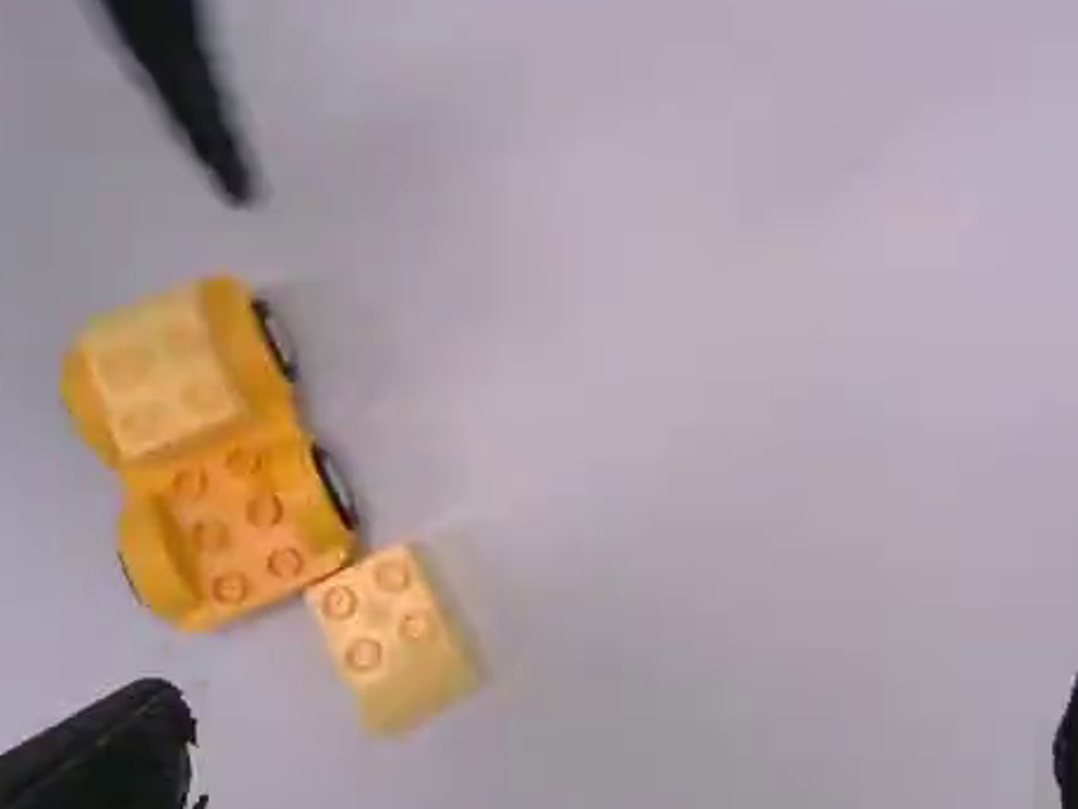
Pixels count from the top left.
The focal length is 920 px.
What would you say the width of the small yellow brick near (x=392, y=638) is (cm)?
3.4 centimetres
Longest visible extent of the small yellow brick near (x=392, y=638) (cm)?
4.9 centimetres
What is the distance between the camera and the car near (x=226, y=498) (cm)?
25.9 centimetres
How far into the scene is the small yellow brick near (x=392, y=638), counting from the camera (cm)?
25.6 centimetres
